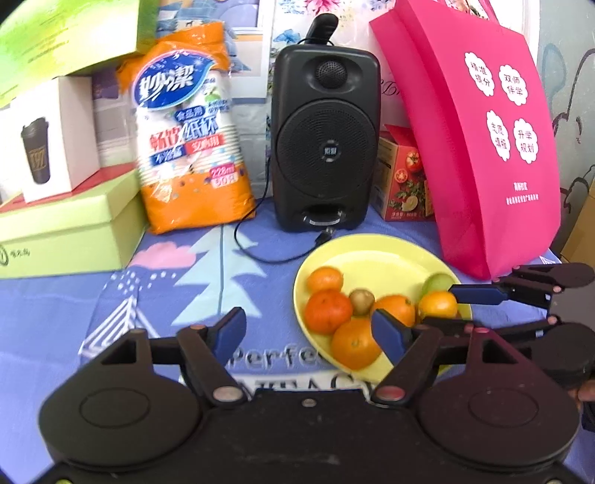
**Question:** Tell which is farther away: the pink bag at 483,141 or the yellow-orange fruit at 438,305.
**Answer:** The pink bag

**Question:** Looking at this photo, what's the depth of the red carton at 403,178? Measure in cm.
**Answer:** 39.6 cm

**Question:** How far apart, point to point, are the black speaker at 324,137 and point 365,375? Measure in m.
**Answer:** 0.268 m

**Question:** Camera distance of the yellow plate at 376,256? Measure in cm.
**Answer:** 36.0 cm

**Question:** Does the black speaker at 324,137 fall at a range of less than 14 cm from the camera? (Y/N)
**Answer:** N

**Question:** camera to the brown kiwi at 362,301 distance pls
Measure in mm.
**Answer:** 269 mm

